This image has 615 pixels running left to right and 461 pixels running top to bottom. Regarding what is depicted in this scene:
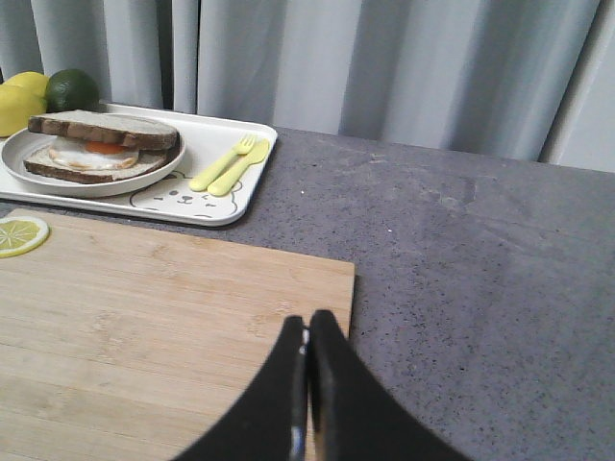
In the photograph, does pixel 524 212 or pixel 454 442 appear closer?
pixel 454 442

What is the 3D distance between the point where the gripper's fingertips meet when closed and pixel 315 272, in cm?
29.5

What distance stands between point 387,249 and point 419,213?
90 millimetres

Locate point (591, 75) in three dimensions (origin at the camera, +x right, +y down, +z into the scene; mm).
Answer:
(379, -190, 630)

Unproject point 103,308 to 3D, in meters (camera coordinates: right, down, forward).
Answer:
(-0.150, 0.067, 0.356)

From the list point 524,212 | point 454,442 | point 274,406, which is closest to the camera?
point 274,406

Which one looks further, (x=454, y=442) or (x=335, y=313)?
(x=335, y=313)

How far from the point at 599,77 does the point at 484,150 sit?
180 mm

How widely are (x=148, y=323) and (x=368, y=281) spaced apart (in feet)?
0.64

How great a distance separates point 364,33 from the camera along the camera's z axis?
66.6 cm

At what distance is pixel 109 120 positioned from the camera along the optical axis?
0.57 meters

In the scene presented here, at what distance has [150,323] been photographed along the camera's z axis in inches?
13.64

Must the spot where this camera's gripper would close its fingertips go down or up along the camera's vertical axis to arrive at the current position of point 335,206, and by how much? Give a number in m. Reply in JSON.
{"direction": "up", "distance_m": 0.046}

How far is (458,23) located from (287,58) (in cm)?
24.9

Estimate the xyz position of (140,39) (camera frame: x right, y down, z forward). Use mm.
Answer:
(-239, -262, 695)

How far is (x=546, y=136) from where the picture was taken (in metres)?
0.72

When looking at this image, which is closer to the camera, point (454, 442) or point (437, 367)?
point (454, 442)

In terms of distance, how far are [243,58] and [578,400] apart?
602 millimetres

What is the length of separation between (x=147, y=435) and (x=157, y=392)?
2.9 centimetres

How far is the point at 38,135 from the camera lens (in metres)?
0.59

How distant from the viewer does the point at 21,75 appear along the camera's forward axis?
64.4 cm

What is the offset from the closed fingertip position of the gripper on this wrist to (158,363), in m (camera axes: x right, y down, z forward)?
(-0.101, 0.064, 0.201)

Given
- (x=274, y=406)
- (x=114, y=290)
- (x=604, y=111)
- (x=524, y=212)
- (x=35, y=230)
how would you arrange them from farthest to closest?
1. (x=604, y=111)
2. (x=524, y=212)
3. (x=35, y=230)
4. (x=114, y=290)
5. (x=274, y=406)

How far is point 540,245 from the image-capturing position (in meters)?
0.51

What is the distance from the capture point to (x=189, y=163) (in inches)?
23.38

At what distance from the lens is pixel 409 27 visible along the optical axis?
67.4 cm

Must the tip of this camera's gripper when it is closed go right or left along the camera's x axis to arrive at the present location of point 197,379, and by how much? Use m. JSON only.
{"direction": "left", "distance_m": 0.072}
